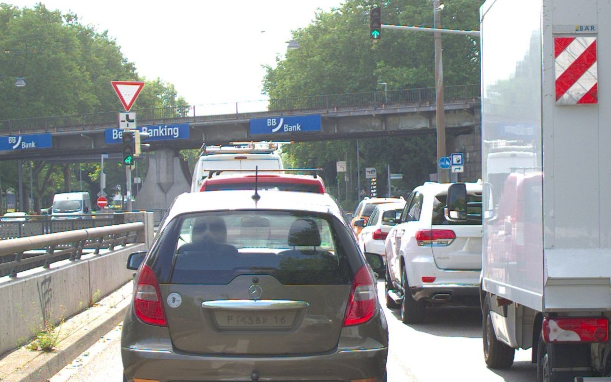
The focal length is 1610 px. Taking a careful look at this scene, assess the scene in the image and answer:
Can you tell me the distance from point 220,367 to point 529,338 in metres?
4.03

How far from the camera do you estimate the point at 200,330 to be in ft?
33.5

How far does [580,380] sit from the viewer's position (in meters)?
9.99

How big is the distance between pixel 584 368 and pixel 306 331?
75.4 inches

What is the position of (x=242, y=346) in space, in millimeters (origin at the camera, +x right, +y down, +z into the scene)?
(-402, 981, 10187)

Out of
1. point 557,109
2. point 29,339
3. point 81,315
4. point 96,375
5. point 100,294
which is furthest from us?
point 100,294

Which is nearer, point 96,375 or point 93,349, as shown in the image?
point 96,375

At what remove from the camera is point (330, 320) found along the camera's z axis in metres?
10.2

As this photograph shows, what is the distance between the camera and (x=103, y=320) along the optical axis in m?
18.3

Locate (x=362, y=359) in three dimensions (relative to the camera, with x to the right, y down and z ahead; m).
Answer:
(0.36, 1.06, 10.19)

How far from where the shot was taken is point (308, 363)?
400 inches

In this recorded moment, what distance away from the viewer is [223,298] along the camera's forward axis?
10213 millimetres

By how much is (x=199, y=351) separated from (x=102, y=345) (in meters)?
6.63

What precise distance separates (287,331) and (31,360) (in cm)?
417

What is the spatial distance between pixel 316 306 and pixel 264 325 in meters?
0.36

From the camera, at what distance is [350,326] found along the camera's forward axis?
1021cm

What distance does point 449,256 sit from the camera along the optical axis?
1936 cm

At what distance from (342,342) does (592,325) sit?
1.58 metres

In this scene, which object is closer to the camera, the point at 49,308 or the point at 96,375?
the point at 96,375

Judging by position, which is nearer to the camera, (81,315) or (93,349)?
(93,349)

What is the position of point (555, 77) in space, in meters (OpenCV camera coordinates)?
(1.52, -0.68, 9.76)

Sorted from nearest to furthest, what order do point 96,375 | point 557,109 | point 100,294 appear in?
point 557,109 < point 96,375 < point 100,294

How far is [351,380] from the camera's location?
1018 centimetres
